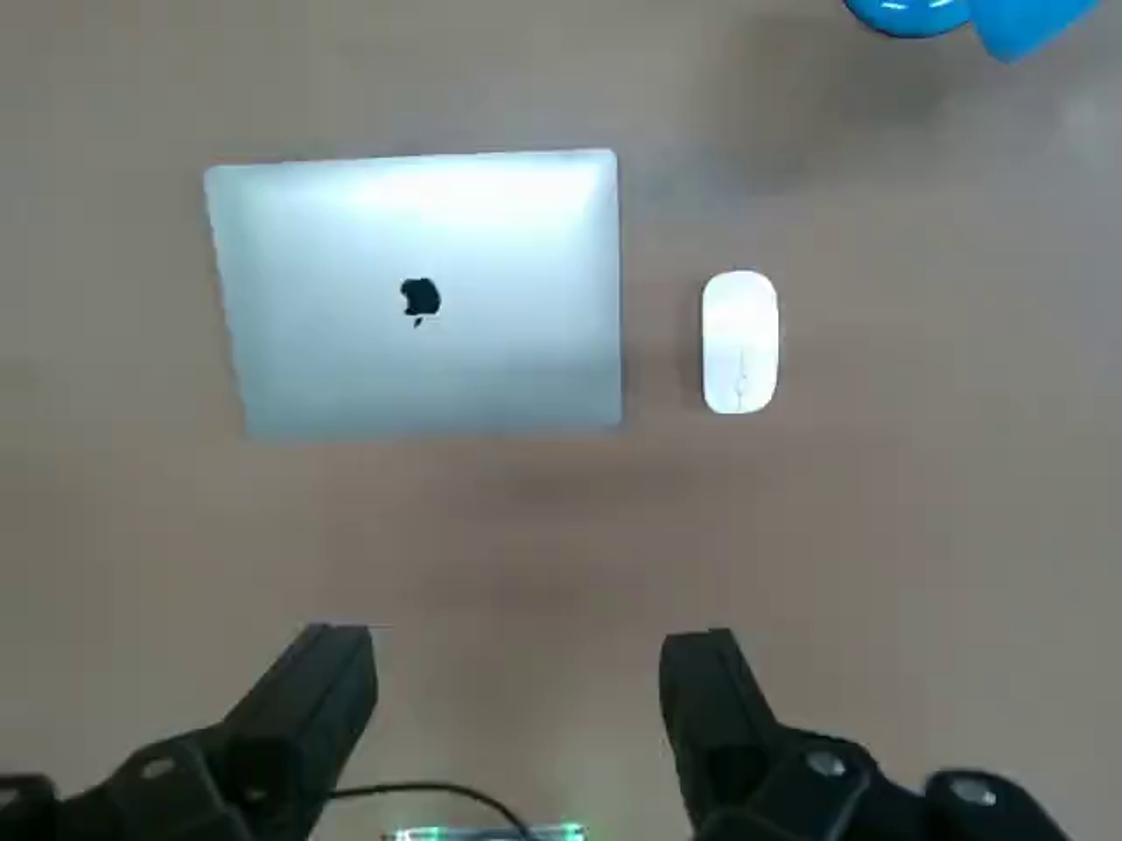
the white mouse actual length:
4 inches.
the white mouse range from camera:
21 inches.
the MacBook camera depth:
20 inches.
